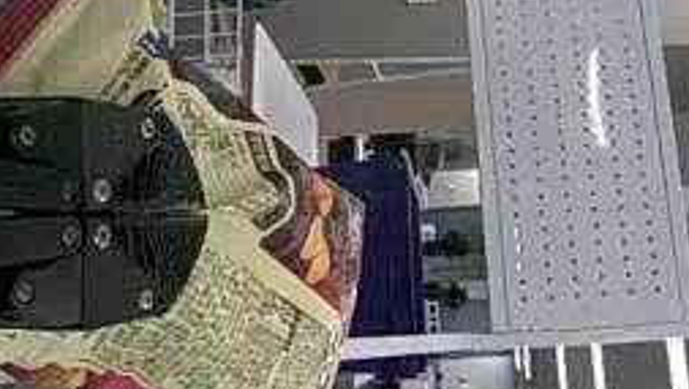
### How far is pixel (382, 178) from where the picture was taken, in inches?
56.9in

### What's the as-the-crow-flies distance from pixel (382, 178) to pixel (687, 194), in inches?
89.2in

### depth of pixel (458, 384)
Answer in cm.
886.3cm

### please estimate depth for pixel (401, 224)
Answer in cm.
139.9cm

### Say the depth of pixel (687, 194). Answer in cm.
293.5cm

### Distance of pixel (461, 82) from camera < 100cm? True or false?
false

